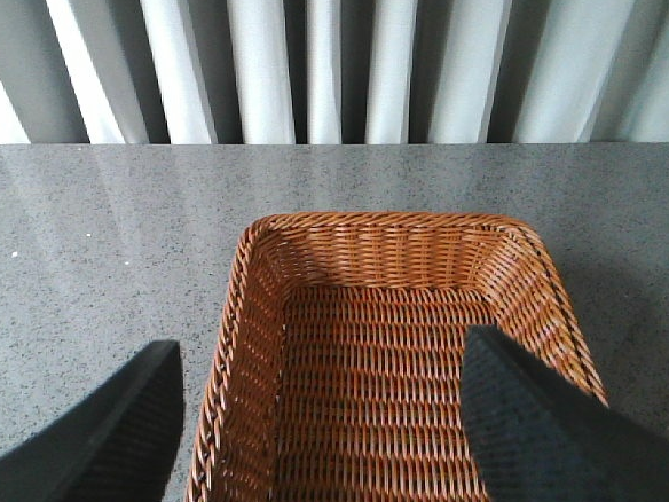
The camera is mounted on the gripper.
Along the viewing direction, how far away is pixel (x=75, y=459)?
Looks like 7.2 cm.

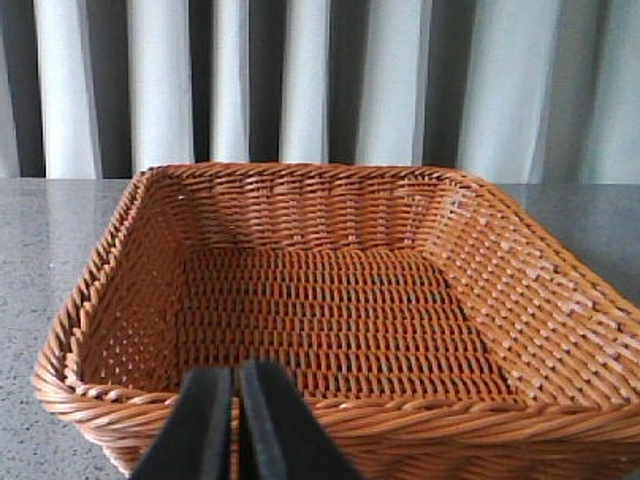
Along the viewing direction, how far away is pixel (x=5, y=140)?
Looks like 75.6 cm.

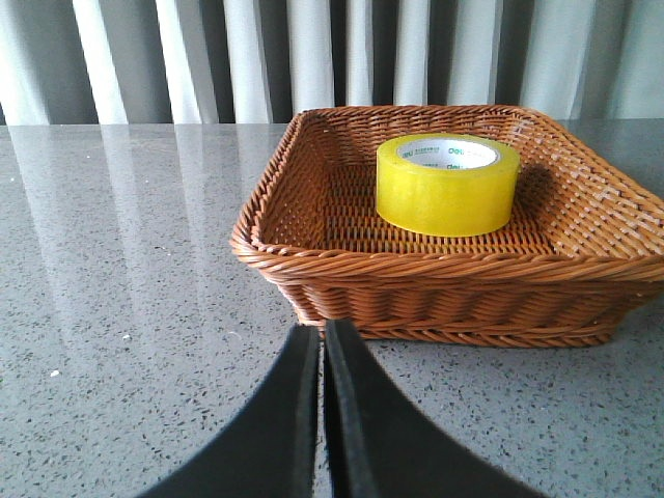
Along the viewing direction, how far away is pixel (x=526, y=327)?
Looks like 28.1 cm.

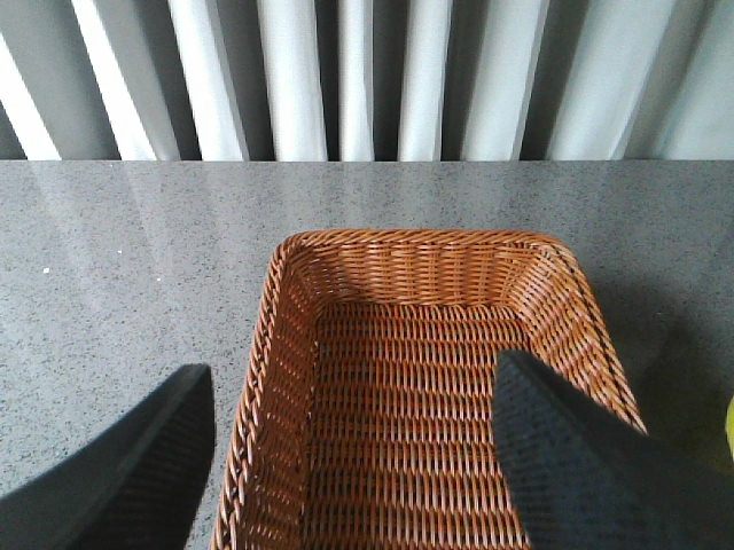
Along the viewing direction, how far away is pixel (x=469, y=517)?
Looks like 35.5 cm.

